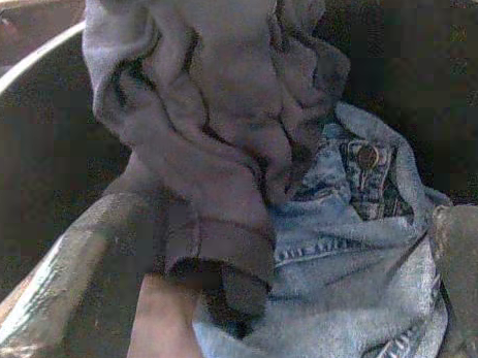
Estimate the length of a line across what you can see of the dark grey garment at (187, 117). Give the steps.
Actual size ~ 15.3 cm
Opposite edges: (106, 125), (332, 104)
Size in the image = sqrt((332 - 106)**2 + (125 - 104)**2) = 227 px
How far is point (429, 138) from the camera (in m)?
0.319
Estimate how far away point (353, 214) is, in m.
0.329
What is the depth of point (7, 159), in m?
0.254
